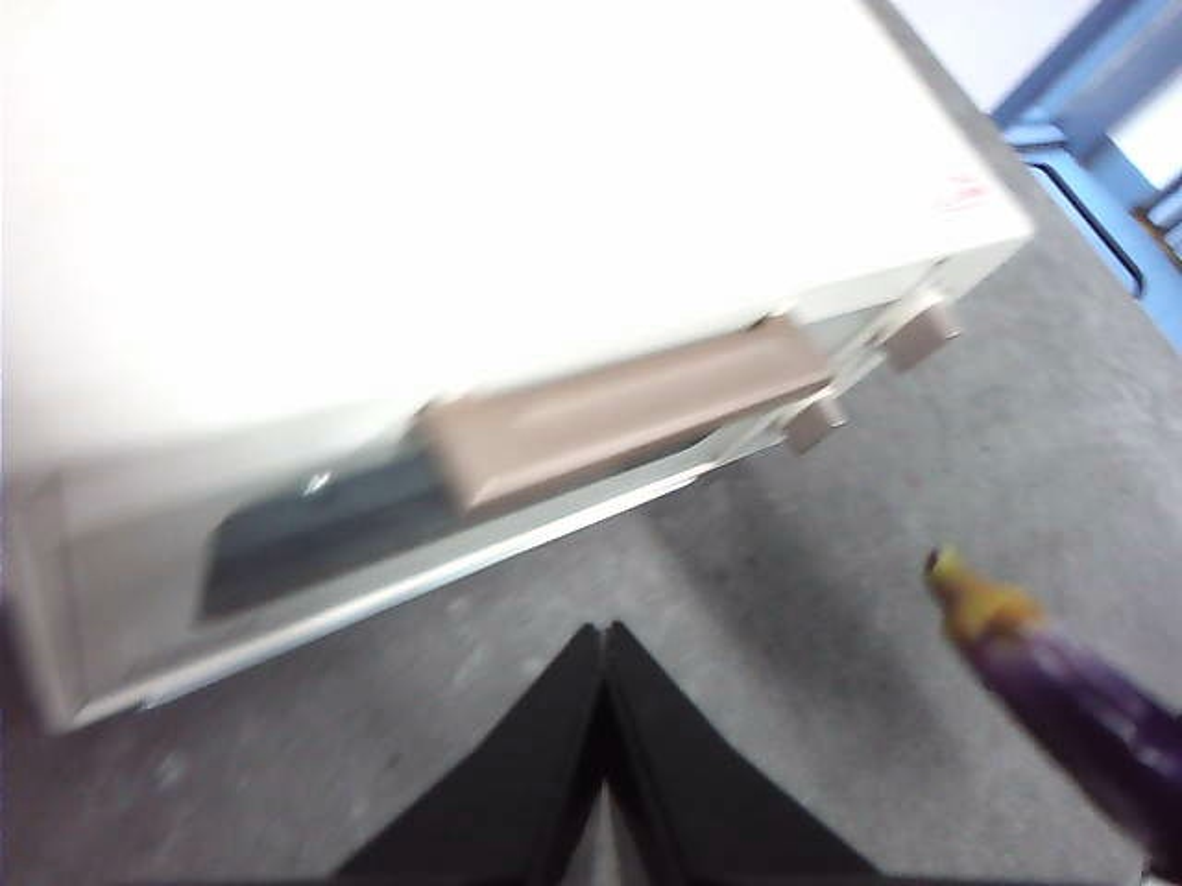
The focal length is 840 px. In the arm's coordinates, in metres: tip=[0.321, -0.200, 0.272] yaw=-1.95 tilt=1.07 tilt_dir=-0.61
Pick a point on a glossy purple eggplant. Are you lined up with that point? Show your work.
Glossy purple eggplant: at (1114, 737)
Where the gripper would land, going straight down: below the picture
Gap right in the picture ≈ 0.226 m
Gap up in the picture ≈ 0.045 m
Picture right, in the arm's axes = (cos(yaw), sin(yaw)) = (cos(-1.95), sin(-1.95)) = (-0.370, -0.929)
Picture up, in the arm's axes = (-sin(yaw), cos(yaw)) = (0.929, -0.370)
Move = gap right * picture right + gap up * picture up = 0.226 * (-0.370, -0.929) + 0.045 * (0.929, -0.370) = (-0.042, -0.227) m
Target = tip + move = (0.321, -0.200) + (-0.042, -0.227) = (0.279, -0.427) m
Length of the move = sqrt((-0.042)^2 + (-0.227)^2) = 0.231 m
Lined up (within 0.02 m)? 0.231 >= 0.02, so no
